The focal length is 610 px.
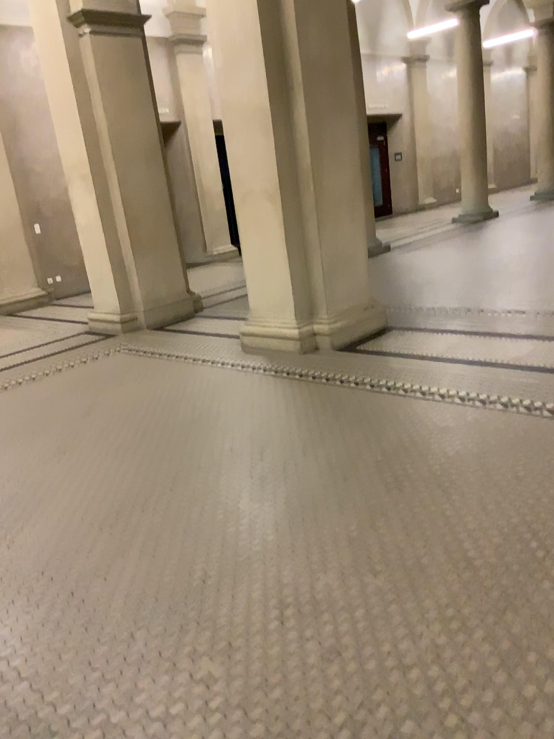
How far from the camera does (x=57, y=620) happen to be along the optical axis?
7.00 ft

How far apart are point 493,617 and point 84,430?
2.82 metres

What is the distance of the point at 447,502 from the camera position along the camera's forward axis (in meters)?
2.53

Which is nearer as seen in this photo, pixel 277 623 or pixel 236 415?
pixel 277 623

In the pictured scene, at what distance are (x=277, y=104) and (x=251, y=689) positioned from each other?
4.19 meters

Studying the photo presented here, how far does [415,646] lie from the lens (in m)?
1.80

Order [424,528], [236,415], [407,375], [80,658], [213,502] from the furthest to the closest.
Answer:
[407,375] → [236,415] → [213,502] → [424,528] → [80,658]

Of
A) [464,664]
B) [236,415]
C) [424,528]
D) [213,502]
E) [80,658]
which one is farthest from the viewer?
[236,415]

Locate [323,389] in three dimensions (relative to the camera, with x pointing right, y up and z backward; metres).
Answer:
(0.32, -0.19, -4.14)

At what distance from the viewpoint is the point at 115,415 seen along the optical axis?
412 cm

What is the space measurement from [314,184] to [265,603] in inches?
142

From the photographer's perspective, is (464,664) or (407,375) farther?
(407,375)

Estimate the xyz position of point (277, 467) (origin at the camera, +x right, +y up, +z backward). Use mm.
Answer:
(7, -532, -3061)

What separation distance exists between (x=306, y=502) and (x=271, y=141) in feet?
10.2

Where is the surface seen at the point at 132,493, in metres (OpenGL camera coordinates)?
(-0.70, -0.65, -3.00)

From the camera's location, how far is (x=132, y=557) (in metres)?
2.46

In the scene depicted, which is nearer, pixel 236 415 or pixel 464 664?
pixel 464 664

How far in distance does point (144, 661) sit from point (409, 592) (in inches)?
34.6

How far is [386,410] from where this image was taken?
363 cm

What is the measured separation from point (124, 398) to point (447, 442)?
2.40 meters

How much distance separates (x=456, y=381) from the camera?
390 cm

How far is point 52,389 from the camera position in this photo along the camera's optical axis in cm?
490

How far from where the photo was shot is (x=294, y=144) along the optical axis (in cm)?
478
